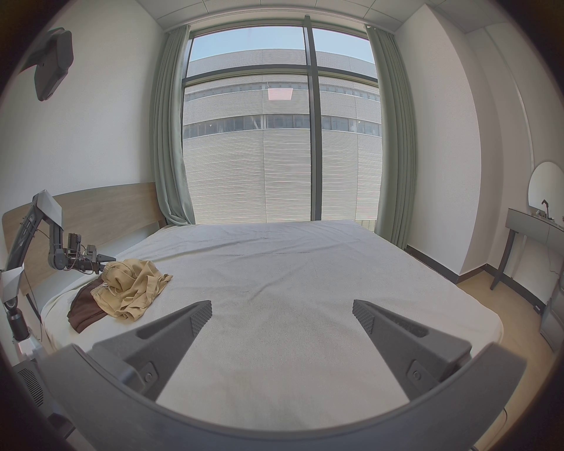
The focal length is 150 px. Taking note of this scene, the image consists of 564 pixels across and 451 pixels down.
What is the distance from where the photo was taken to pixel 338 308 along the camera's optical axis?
423 millimetres

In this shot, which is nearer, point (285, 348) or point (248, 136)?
point (285, 348)

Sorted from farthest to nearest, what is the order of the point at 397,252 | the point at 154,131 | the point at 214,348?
1. the point at 154,131
2. the point at 397,252
3. the point at 214,348

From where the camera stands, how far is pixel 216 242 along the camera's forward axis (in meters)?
0.976

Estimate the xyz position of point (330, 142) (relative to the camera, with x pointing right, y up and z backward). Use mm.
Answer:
(495, 844, -1382)

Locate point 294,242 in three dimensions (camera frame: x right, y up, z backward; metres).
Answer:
(0.082, -0.108, -0.977)

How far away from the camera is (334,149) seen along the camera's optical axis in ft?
4.597

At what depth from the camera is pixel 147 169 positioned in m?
1.138

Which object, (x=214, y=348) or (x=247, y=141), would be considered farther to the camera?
(x=247, y=141)

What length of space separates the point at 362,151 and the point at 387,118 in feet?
1.549

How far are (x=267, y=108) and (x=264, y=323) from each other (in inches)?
69.79

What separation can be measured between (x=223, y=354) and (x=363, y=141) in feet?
6.318

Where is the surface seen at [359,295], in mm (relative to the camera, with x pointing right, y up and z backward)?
(274, -245, -466)

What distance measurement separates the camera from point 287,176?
1.538 meters

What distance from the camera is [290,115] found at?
4.504 ft

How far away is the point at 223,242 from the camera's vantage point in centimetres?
98.4

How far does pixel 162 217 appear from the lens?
4.352ft

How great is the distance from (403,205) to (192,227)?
2270mm

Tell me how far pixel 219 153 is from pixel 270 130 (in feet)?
1.886

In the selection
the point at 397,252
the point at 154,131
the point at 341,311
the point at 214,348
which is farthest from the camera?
the point at 154,131

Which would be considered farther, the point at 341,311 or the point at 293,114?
the point at 293,114

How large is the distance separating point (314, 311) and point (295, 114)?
1.715 m

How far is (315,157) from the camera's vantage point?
138.3 centimetres
